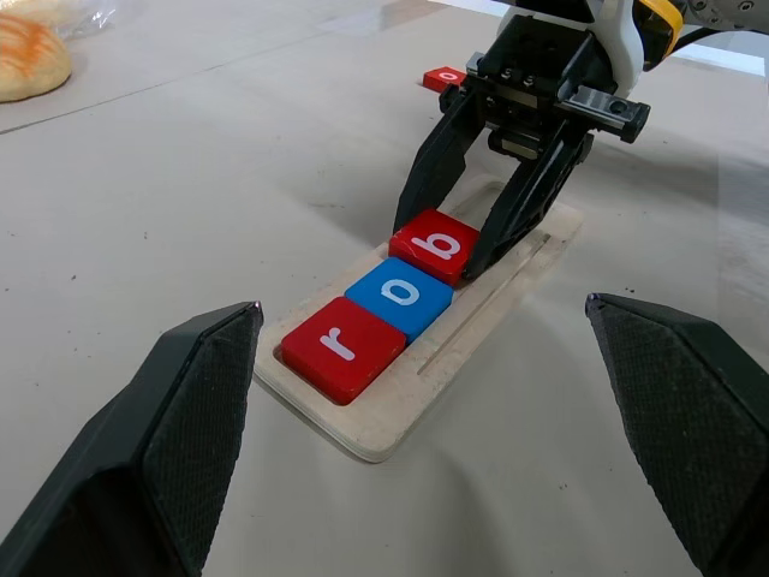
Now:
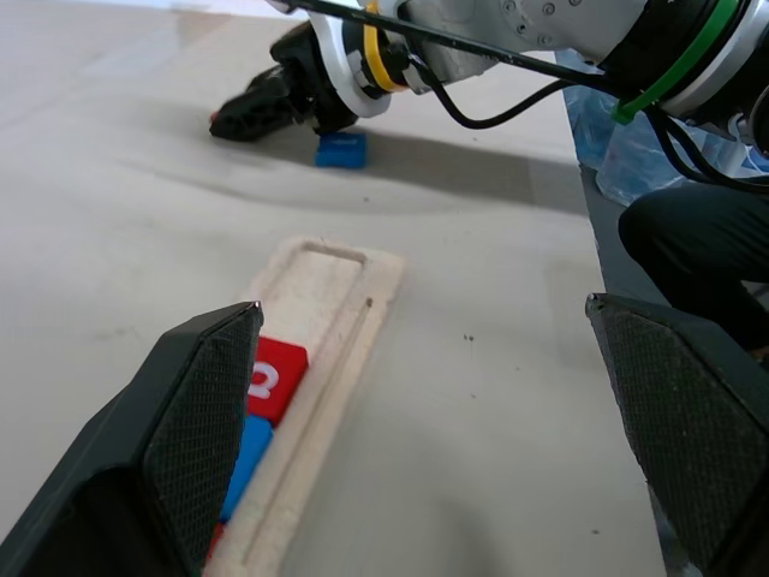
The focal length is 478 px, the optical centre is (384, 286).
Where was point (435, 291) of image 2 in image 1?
[606, 247]
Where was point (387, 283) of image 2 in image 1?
[564, 229]
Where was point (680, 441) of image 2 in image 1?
on the gripper
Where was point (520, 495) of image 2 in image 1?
hidden
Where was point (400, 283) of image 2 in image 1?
[575, 232]
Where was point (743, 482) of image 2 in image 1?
on the gripper
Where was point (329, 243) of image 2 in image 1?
hidden
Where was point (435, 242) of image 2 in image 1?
[613, 211]
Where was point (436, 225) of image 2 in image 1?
[616, 200]
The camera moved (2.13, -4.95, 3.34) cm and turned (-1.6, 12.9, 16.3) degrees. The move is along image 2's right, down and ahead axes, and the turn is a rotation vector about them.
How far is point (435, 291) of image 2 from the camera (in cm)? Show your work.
In image 1: (606, 247)
Lens distortion: small
With the camera's turn undone = (606, 247) rotated by (1.6, -12.9, -16.3) degrees = (468, 195)
Disparity in y = 195 - 291 = -96 px
Pixels from centre = 195 - 286 = -91 px
Depth = (focal length * move down - pixels from centre * move ahead) / disparity = (478 * (-4.95) - (-91) * 3.34) / (-96) = (-2366.1 - (-303.94)) / (-96) = -2062.16 / (-96) = 21.5 cm
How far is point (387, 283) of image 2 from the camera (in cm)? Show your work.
In image 1: (564, 229)
Lens distortion: small
With the camera's turn undone = (564, 229) rotated by (1.6, -12.9, -16.3) degrees = (427, 188)
Disparity in y = 188 - 283 = -95 px
Pixels from centre = 188 - 286 = -98 px
Depth = (focal length * move down - pixels from centre * move ahead) / disparity = (478 * (-4.95) - (-98) * 3.34) / (-95) = (-2366.1 - (-327.32)) / (-95) = -2038.78 / (-95) = 21.5 cm
